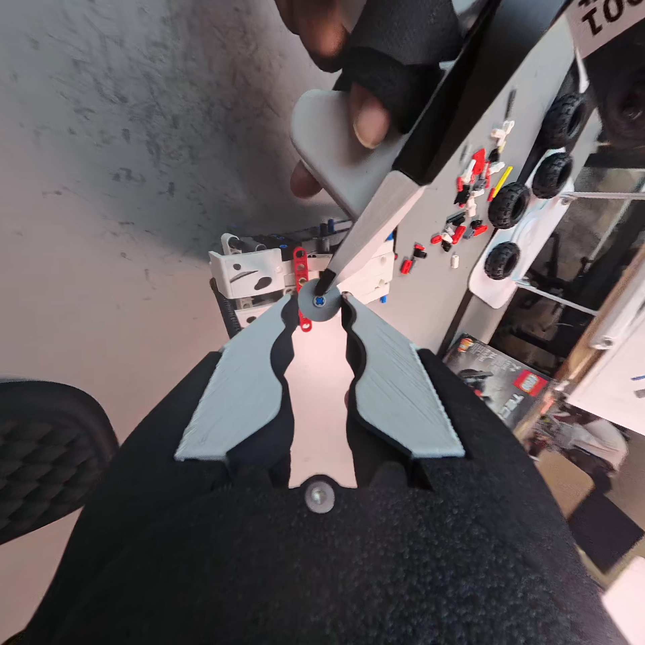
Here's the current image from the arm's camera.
1. Quick one: depth of the Lego box near (499, 384)? In centimetres, please.
~40.9 cm
2. Estimate how far from the lens the model near (251, 275) is. In centimetres, please.
~14.7 cm
3. Out of the spot at (382, 457) and the white tray near (495, 289), which one is the farther away?
the white tray near (495, 289)
4. From where the camera sits, does the spot at (218, 534) lie nearer than the disc near (319, 302)? True or false?
true
5. Distance from the white tray near (495, 289) to the Lego box near (499, 384)? In centimetres, please.
~16.1 cm
6. The spot at (590, 185) vs the spot at (289, 248): is the first one farther from the camera? True or false?
true
